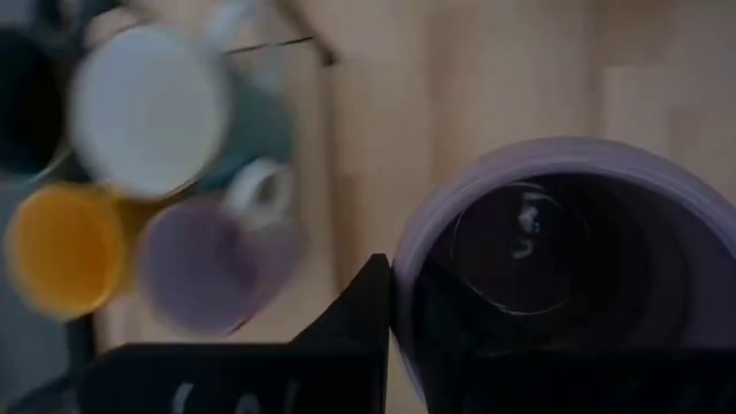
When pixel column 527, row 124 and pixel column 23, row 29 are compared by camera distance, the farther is pixel column 527, row 124.
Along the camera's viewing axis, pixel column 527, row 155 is 8.4 cm out.
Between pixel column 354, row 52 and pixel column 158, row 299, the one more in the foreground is pixel column 158, row 299.
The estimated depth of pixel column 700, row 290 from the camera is 9.4 cm.
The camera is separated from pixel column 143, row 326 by 35.9 cm.
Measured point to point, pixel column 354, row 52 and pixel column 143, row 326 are 33.0 cm apart.
